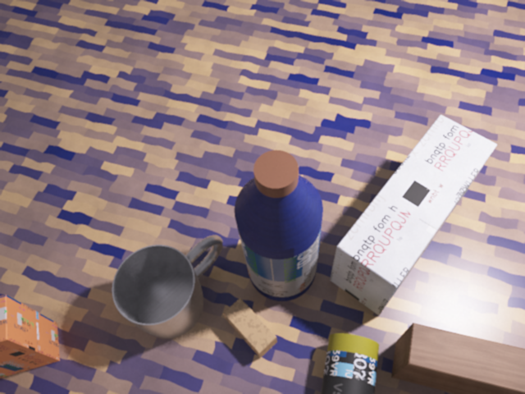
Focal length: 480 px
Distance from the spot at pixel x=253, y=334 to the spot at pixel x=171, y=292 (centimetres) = 9.7
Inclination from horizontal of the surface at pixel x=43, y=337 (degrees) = 90
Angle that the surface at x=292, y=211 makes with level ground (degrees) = 61
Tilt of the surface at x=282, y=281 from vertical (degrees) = 0
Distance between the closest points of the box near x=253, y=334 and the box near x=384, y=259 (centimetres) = 8.0
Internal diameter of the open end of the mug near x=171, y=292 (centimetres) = 7.0
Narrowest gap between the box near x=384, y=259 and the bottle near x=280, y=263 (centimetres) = 1.5
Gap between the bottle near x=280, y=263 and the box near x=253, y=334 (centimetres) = 2.0
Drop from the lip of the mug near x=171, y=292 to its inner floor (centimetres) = 6.2
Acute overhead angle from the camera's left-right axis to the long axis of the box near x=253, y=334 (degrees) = 48
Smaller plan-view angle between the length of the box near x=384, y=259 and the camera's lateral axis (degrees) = 51
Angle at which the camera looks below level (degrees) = 62
